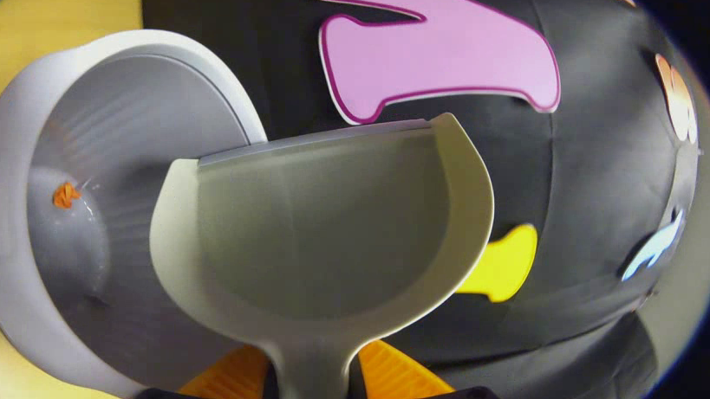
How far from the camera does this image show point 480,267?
1.134ft

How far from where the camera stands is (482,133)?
0.933 ft

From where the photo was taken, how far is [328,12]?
0.241m

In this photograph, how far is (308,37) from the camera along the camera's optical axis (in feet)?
0.853

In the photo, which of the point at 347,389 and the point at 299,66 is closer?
the point at 347,389

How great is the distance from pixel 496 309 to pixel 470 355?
0.178 meters

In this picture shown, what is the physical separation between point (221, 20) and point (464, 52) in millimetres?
301

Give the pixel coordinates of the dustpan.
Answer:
(322,228)

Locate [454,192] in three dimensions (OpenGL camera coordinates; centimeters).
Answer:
(6.1, 0.5, -16.1)

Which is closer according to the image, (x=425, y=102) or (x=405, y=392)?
(x=405, y=392)

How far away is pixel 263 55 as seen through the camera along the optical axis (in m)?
0.278

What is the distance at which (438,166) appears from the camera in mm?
170

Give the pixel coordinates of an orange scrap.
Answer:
[65,195]

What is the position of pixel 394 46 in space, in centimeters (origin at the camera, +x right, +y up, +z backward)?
(4.8, 18.5, -25.2)

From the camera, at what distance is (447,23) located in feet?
0.761

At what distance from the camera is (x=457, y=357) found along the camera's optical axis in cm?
46.7

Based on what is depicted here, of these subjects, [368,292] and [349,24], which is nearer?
[368,292]

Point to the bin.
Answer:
(19, 255)

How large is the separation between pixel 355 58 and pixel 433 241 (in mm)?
233

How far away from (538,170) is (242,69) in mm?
396
